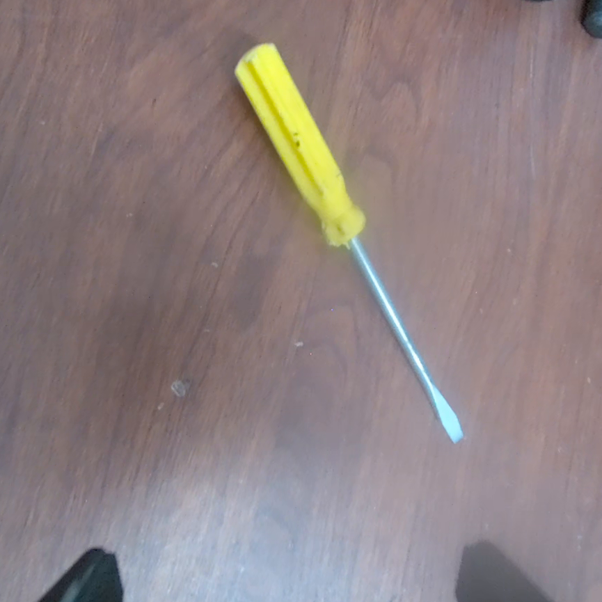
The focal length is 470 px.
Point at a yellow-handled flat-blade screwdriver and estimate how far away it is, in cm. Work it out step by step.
Position in the image: (264, 78)
Edges: (250, 50), (454, 442)
Apparent size = sqrt((454 - 250)^2 + (442 - 50)^2) = 442 px
Real size ≈ 16.3 cm
Distance = focal length * real size / apparent size = 470 * 16.3 / 442 = 17.3 cm
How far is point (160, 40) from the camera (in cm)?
16.3
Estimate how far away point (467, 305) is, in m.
0.203
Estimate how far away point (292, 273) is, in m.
0.176
